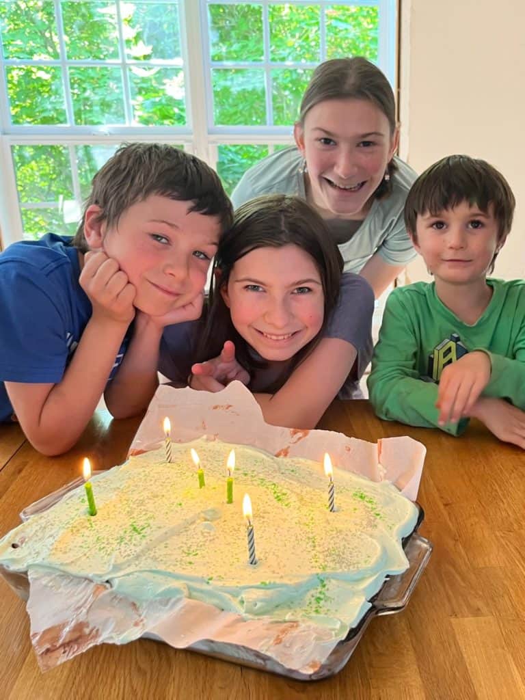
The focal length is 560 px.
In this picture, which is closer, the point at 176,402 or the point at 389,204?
the point at 176,402

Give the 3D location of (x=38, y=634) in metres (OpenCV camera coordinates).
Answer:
(-0.20, 0.26, 0.51)

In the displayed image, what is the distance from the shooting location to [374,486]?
2.45 feet

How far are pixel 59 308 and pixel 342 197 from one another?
0.80 m

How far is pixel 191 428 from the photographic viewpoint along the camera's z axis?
94 cm

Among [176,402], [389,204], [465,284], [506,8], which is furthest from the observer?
[506,8]

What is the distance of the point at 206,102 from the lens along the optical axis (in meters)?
3.14

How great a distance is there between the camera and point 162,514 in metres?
0.71

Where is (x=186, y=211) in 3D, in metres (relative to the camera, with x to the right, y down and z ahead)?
(-0.13, -0.24, 0.98)

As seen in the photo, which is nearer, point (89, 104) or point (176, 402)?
point (176, 402)

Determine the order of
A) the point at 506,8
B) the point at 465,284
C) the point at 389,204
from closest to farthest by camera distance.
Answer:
the point at 465,284
the point at 389,204
the point at 506,8

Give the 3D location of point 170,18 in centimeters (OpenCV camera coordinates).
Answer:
(-50, -182, 306)

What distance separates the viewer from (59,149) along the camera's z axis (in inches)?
126

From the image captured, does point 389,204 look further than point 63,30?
No

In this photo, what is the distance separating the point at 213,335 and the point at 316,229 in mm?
308

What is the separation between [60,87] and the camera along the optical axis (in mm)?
3127

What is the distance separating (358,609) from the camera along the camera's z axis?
21.2 inches

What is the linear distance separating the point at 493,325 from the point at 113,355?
0.75m

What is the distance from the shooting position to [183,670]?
52 cm

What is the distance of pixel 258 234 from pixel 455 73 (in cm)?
258

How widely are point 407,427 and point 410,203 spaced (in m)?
0.47

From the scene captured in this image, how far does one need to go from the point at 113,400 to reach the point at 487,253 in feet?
2.62

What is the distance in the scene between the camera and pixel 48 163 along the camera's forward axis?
323cm
